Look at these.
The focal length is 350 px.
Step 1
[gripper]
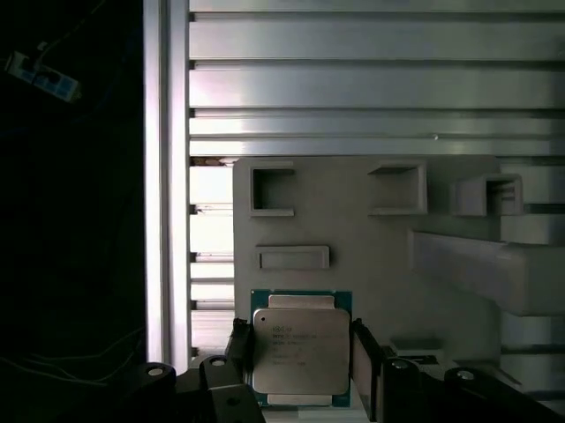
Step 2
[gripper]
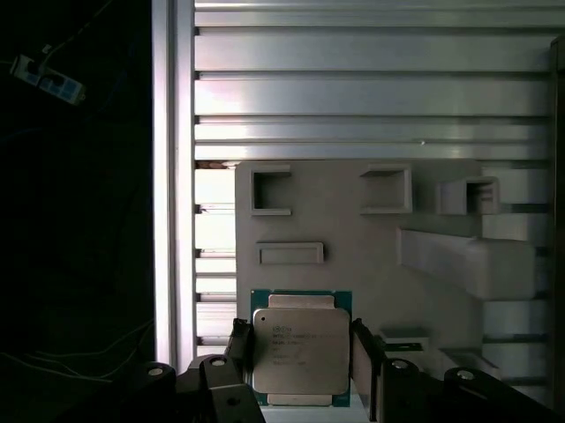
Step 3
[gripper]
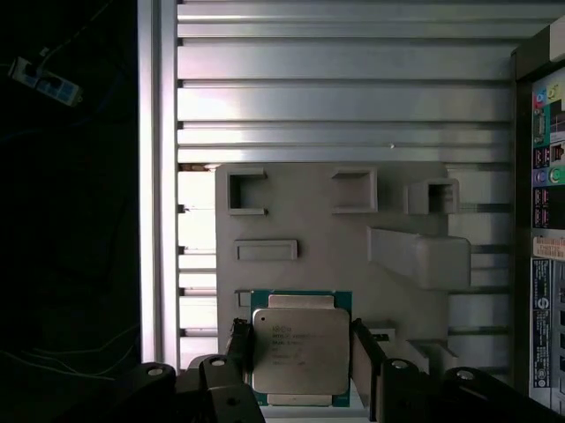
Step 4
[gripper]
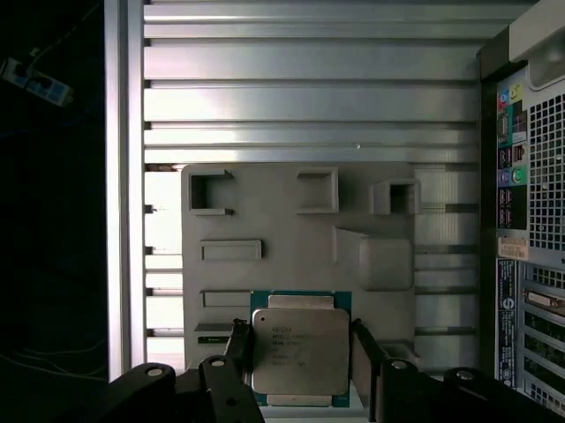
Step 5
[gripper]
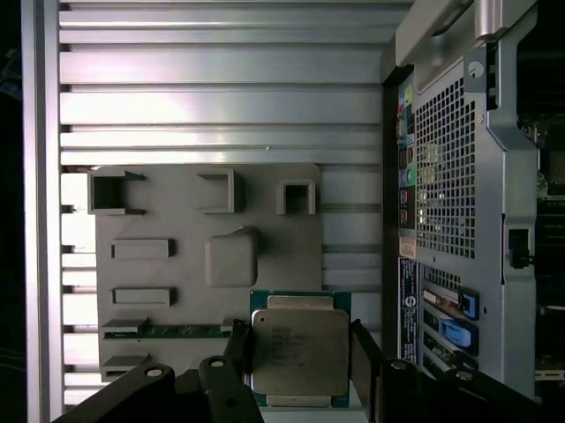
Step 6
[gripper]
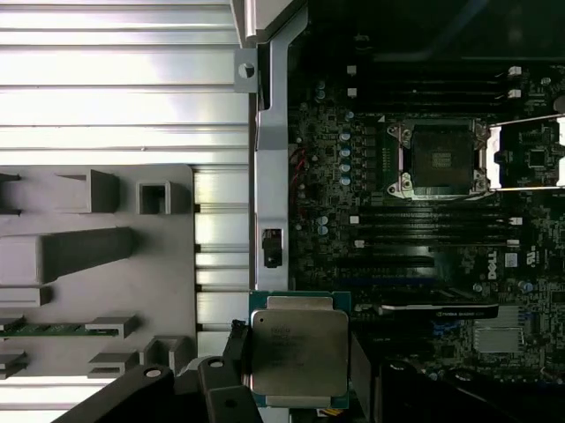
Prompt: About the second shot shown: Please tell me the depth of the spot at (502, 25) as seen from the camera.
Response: ~307 mm.

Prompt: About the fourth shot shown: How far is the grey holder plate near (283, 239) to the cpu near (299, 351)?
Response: ~179 mm.

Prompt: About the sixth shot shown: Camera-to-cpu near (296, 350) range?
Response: ~152 mm.

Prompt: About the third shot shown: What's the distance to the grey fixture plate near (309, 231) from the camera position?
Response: ~325 mm.

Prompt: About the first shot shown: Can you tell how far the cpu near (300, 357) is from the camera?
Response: ~150 mm.

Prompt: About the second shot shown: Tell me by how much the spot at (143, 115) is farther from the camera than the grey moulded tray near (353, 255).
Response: ~827 mm.

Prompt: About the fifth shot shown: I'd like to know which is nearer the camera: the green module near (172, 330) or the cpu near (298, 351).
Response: The cpu.

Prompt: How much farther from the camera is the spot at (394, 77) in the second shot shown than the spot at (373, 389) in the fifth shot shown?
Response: 196 mm.

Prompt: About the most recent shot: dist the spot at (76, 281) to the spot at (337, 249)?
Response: ~256 mm.

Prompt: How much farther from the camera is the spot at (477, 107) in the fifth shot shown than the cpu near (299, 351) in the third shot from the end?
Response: 44 mm.

